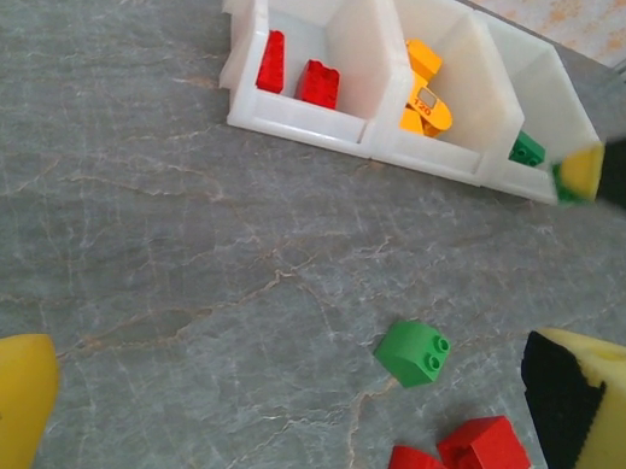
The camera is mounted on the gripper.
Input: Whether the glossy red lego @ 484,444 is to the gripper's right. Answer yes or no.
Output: Yes
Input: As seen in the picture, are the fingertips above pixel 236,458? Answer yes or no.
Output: Yes.
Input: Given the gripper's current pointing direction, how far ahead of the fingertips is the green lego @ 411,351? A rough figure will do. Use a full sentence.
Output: The approach-axis offset between the TCP and the green lego @ 411,351 is 0.16 m.
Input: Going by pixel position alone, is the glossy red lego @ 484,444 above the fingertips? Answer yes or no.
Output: No.
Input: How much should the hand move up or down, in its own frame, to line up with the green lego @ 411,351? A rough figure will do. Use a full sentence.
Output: The up/down offset of the green lego @ 411,351 from the tool axis, in the end effector's frame, is 0.16 m down.
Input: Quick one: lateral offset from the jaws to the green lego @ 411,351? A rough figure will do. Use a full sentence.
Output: The horizontal offset in the image from the tool tip to the green lego @ 411,351 is 0.08 m to the right.
